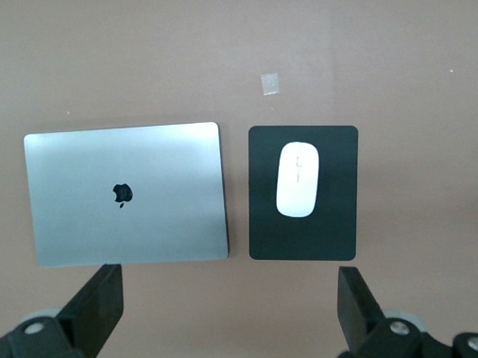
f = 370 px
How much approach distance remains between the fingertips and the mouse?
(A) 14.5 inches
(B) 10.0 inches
A
